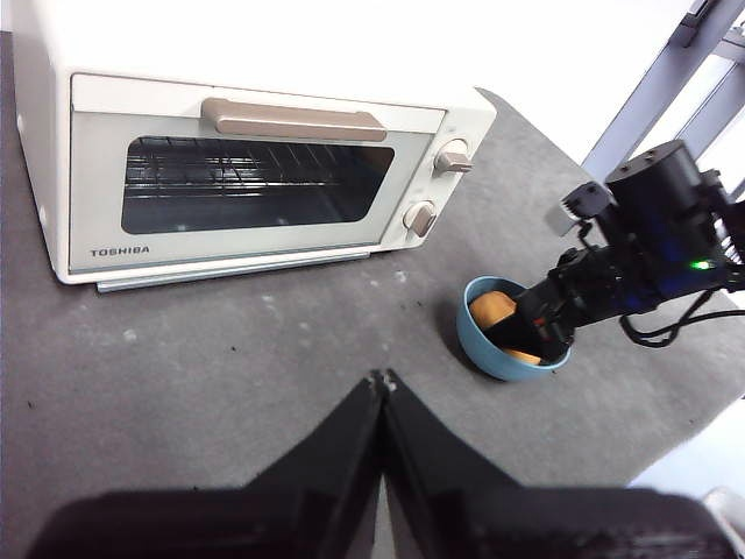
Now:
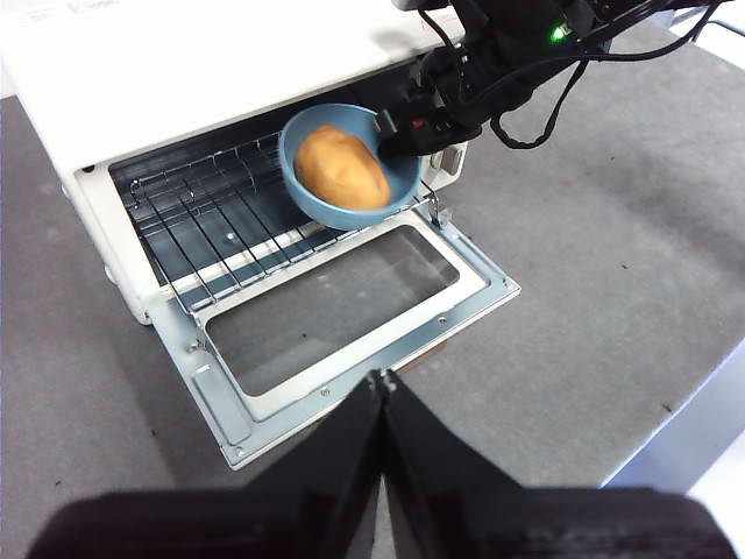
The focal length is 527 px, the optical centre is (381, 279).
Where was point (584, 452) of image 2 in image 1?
hidden
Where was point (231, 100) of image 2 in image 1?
[255, 76]
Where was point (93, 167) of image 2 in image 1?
[97, 75]
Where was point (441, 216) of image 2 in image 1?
[396, 276]
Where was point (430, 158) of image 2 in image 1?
[404, 214]
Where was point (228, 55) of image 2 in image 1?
[260, 43]
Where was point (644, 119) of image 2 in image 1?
hidden
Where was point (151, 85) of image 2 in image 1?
[178, 35]
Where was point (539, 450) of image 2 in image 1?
hidden
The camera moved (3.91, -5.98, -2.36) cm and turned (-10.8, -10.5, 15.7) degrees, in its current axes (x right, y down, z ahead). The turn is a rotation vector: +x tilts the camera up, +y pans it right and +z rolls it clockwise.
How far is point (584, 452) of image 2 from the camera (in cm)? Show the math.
Same point in image 1: hidden, so can't triangulate
Depth ≈ 44.0 cm
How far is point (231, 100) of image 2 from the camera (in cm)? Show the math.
Same point in image 1: (255, 76)
Lens distortion: small
With the camera's turn undone = (255, 76) rotated by (10.8, 10.5, -15.7) degrees = (280, -5)
Shift in y = -5 − 100 = -105 px
Pixels from centre = -5 − 279 = -284 px
Depth = (focal length × move down − pixels from centre × move ahead) / shift = (527 × (-5.98) − (-284) × (-2.36)) / (-105) = (-3151.46 − 670.24) / (-105) = -3821.7 / (-105) = 36.4 cm
